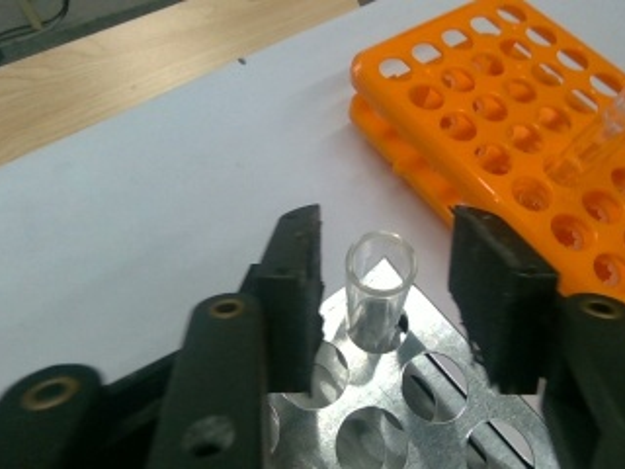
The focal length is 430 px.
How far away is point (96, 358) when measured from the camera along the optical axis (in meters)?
0.189

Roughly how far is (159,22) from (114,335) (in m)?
0.243

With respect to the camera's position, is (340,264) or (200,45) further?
(200,45)

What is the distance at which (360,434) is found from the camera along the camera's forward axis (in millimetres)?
109

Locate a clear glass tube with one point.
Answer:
(379, 290)

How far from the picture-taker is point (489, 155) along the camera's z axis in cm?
18.9

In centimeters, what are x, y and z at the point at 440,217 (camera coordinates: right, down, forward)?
(7.0, -0.9, 22.5)

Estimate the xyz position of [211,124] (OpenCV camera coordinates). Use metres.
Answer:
(-0.058, -0.064, 0.252)

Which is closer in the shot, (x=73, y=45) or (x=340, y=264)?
(x=340, y=264)

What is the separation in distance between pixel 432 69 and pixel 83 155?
192 mm

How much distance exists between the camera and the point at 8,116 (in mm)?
277

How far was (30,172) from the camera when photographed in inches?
9.21

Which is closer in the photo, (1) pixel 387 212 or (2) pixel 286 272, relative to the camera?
(2) pixel 286 272

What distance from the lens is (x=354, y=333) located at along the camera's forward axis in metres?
0.114

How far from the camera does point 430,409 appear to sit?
112 mm

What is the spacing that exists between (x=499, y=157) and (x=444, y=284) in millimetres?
67

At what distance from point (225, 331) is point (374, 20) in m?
0.294

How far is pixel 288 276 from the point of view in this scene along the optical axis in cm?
7.7
